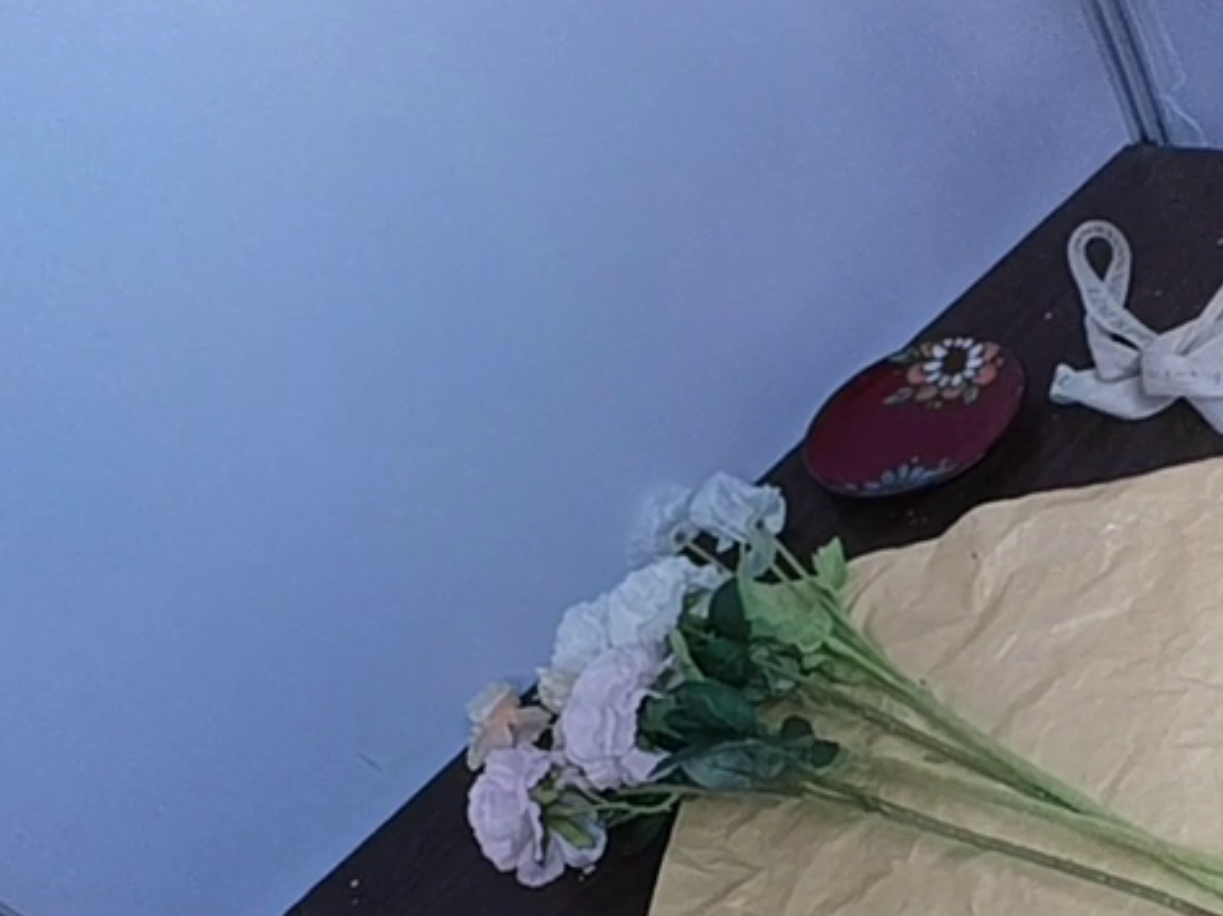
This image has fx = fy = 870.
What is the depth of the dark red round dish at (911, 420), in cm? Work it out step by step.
Actual size ≈ 15.6 cm
Edges: (809, 473), (1020, 367)
Size in pixels = √((1020 − 809)² + (473 − 367)²) = 236 px
Distance = focal length × actual size / size in pixels = 870 × 15.6 / 236 = 57.5 cm
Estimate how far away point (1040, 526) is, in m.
0.426
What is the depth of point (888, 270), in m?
0.631
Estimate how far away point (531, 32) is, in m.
0.468
